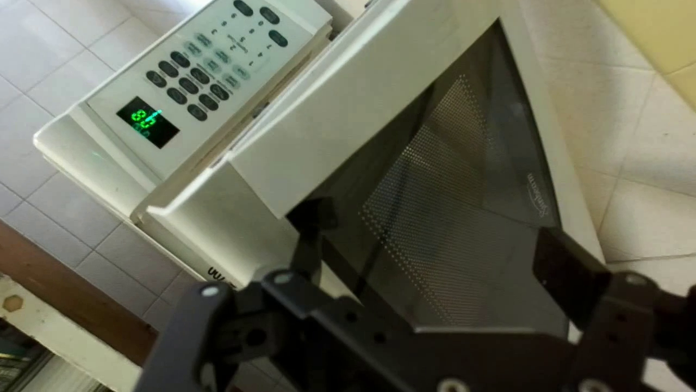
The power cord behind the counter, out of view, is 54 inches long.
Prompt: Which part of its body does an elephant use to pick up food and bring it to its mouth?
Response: An elephant uses its trunk.

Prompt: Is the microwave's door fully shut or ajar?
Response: The microwave's door is ajar.

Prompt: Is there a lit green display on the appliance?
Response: Yes, there is.

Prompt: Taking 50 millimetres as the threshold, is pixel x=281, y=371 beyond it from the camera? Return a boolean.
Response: true

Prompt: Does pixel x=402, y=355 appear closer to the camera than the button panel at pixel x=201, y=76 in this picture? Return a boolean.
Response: true

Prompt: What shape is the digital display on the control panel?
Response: The display is rectangular.

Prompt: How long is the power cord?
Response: 54 inches

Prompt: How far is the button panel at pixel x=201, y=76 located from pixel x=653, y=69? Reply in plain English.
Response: The distance is about 322 millimetres.

